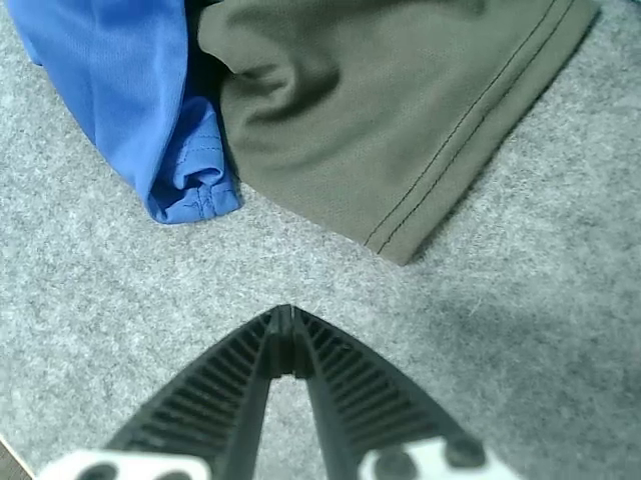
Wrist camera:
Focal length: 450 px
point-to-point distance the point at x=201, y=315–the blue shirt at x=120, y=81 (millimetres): 117
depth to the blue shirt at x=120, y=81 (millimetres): 212
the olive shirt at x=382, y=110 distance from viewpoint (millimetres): 204
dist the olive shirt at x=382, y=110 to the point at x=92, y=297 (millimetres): 173
